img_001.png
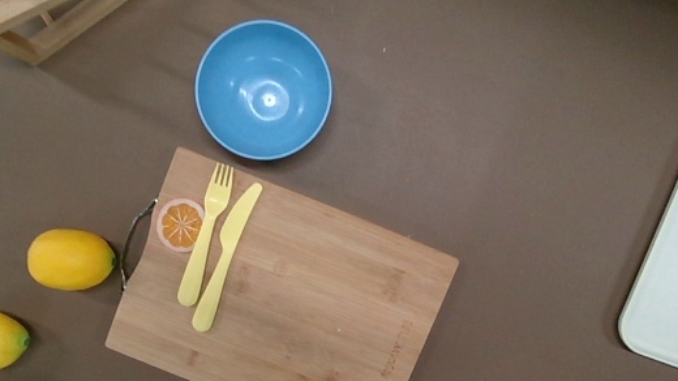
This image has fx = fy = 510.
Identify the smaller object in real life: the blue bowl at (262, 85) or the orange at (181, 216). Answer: the orange
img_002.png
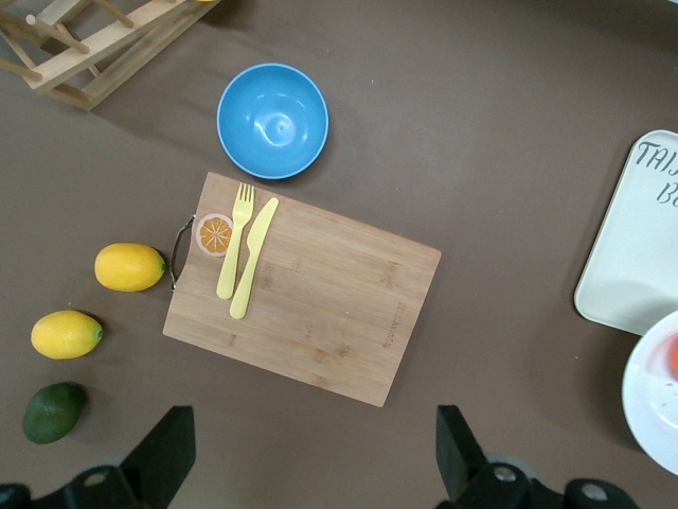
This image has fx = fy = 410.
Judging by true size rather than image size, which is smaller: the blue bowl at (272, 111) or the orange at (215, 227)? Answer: the orange
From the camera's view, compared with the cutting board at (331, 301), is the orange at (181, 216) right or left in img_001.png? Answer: left
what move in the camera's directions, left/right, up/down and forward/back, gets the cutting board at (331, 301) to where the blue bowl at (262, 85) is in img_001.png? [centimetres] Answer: 7.3 cm to the left / 22.9 cm up / 2.1 cm back
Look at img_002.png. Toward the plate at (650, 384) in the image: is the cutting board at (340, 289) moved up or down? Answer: down
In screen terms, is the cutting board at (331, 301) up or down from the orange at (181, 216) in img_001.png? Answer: down
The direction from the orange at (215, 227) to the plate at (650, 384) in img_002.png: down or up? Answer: down
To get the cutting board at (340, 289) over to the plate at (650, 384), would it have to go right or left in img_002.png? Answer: right
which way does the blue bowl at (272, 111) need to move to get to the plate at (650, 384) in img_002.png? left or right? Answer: right
